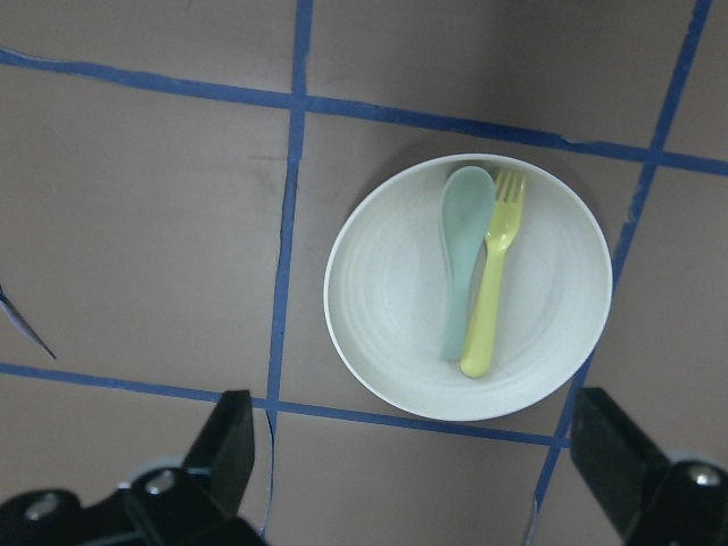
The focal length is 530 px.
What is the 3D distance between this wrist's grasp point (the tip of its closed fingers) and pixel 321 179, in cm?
23.4

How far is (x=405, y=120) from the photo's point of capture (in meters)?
0.350

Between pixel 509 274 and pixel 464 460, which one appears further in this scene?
pixel 464 460

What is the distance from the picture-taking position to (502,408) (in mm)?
408

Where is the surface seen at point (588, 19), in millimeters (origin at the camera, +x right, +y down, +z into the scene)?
(133, -155, 327)

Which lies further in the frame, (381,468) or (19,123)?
(381,468)

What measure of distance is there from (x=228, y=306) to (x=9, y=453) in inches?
9.66

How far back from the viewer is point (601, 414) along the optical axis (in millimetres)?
126

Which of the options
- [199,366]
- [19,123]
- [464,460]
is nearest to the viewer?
[19,123]

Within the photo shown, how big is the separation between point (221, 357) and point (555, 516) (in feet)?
1.068

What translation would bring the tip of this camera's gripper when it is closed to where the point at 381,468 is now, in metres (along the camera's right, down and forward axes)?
(-0.004, 0.130, 0.297)

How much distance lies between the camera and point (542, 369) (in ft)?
1.327

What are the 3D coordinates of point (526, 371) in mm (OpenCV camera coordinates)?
(118, 77, 409)

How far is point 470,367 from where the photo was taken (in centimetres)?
40.4

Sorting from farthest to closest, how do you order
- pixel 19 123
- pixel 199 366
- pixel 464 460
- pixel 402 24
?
pixel 464 460
pixel 199 366
pixel 19 123
pixel 402 24

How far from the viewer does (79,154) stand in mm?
359

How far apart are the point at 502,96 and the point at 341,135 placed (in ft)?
0.353

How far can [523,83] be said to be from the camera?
34.2 cm

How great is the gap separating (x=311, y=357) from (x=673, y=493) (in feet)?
1.113

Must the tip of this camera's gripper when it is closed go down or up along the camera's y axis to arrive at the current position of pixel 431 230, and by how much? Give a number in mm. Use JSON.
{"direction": "up", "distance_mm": 68}

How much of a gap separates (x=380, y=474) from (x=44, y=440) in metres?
0.285

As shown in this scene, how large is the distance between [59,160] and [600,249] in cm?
37.2

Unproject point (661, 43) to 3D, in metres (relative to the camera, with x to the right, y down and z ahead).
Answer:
(0.180, -0.142, 0.331)

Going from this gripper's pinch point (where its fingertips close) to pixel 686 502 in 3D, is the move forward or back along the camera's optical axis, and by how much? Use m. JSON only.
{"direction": "back", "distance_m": 0.068}

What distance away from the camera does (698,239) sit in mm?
379

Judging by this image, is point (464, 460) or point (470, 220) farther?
point (464, 460)

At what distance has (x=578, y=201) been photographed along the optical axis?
34.3 cm
